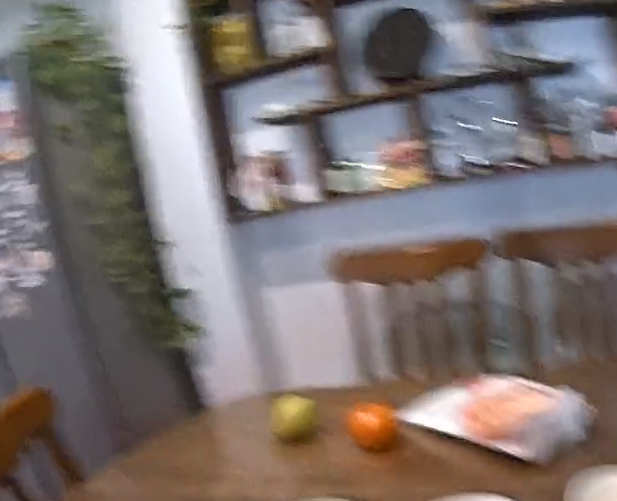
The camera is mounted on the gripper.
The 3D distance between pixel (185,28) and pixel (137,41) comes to 0.19 m.
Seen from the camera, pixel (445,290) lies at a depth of 1.56 m.
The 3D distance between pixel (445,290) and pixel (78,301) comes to 1.07 m.
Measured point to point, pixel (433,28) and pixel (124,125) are 0.99 m apart.
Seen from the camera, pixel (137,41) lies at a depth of 1.65 m.
